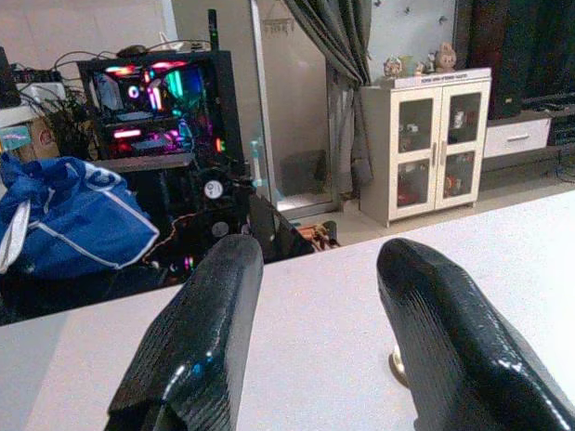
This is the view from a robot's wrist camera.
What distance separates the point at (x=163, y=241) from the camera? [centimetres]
90.8
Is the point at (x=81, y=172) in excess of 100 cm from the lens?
no
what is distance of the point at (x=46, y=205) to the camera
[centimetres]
75.0
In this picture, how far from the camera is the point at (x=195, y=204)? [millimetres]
1048
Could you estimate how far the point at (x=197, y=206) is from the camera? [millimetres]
1050
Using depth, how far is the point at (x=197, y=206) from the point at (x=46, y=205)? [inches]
14.8
